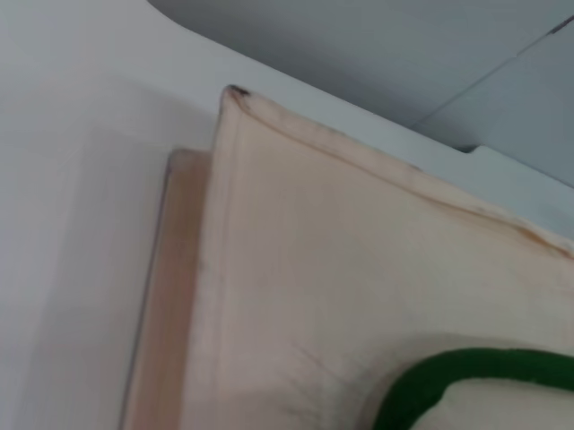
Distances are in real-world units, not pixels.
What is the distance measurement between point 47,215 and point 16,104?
0.058m

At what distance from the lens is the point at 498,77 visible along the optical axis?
1.442 feet

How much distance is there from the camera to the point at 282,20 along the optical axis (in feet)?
1.254

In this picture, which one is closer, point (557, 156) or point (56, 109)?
point (56, 109)

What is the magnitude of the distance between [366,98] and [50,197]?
0.939 feet

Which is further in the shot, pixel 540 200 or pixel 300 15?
pixel 540 200

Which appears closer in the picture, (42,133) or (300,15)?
(42,133)

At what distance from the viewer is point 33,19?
0.923ft

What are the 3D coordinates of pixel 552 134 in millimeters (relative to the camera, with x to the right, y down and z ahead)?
(253, -77, 514)

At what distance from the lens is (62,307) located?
228mm

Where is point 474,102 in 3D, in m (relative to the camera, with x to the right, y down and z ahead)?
(0.163, -0.097, 0.463)

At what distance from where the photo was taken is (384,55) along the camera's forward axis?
1.355 feet

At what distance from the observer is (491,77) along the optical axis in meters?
0.440

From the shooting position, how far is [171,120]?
31.0cm

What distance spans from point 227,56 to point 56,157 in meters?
0.148

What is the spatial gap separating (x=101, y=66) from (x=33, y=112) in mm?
52

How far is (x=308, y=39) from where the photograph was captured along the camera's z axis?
1.303 feet
